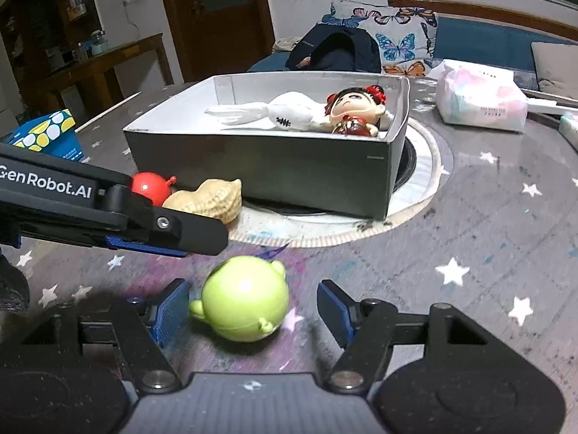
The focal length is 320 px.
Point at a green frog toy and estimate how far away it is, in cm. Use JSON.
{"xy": [243, 303], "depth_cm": 15.1}
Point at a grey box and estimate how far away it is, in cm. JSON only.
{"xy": [344, 174], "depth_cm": 24.0}
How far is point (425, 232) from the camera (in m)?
0.223
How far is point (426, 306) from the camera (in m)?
0.174
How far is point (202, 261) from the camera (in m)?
0.249
